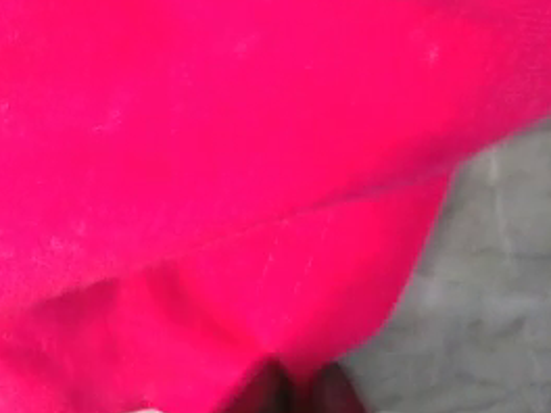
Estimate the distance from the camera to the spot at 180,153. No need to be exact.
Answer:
12 centimeters
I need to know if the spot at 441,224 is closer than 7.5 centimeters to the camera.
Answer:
nope
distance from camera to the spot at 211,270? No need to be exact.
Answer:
14 centimeters
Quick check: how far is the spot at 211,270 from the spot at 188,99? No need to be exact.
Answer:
3 centimeters
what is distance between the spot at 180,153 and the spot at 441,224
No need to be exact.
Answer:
4 centimeters
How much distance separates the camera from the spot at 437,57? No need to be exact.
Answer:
11 centimeters
